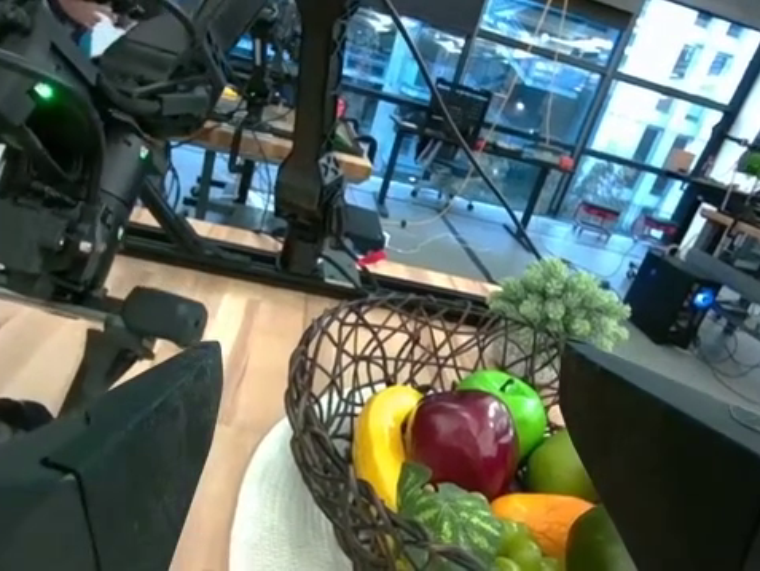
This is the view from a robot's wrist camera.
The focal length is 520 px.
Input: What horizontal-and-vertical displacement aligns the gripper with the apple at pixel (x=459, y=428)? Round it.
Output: Right 2 inches; down 6 inches
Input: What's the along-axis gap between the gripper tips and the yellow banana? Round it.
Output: 8 inches
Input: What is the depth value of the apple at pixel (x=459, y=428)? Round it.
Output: 13 inches
